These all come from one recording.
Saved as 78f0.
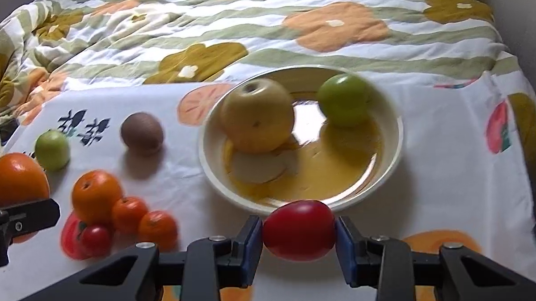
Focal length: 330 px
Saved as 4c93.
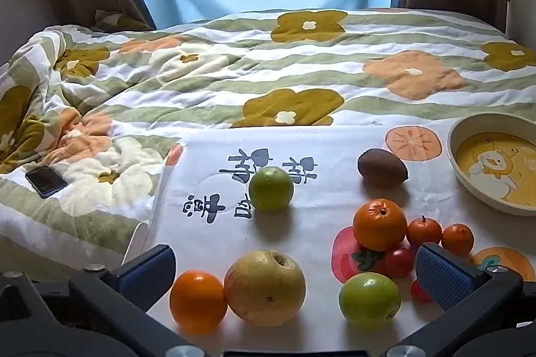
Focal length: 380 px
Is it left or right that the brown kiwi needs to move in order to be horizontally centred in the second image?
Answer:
left
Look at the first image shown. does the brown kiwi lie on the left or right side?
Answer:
left
